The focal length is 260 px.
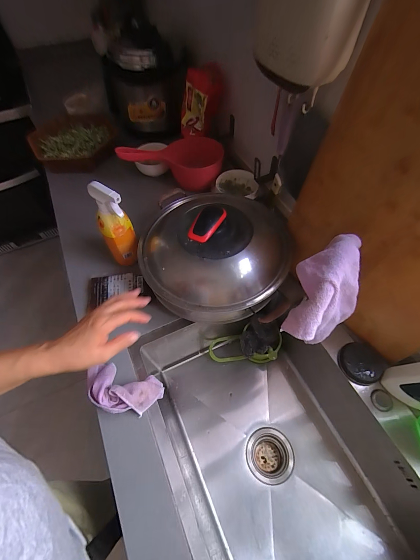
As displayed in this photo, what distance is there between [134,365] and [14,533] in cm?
36.7

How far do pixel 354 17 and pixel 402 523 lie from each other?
0.943 meters

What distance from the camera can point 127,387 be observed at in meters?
0.479

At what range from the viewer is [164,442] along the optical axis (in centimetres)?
47.0

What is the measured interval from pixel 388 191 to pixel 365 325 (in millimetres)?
265

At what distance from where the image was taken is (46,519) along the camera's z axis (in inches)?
7.63

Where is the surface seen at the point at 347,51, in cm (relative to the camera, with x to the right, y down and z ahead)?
(20.3, -33.6, 38.2)

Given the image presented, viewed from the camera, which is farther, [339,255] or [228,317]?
[228,317]

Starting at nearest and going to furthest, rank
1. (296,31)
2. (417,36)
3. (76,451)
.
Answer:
(417,36) → (296,31) → (76,451)

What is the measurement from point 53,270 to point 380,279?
1.961m

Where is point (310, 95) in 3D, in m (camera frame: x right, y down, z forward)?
(0.175, -0.320, 0.449)

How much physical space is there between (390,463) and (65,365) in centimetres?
81.0

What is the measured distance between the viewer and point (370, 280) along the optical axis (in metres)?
0.492

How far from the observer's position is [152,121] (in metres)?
0.865

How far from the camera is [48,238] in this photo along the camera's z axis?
174.7 cm

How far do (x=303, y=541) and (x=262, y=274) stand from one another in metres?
0.547

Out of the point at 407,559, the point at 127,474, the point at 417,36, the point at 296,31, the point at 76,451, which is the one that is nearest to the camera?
the point at 417,36

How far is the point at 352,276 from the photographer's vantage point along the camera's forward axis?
0.354 meters

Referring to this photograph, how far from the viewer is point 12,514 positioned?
18.0 cm

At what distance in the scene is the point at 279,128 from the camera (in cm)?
62.7

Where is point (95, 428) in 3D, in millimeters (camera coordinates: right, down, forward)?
(-464, 602, 1053)

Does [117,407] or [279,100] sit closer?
[117,407]

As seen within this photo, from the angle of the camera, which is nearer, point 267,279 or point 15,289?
point 267,279
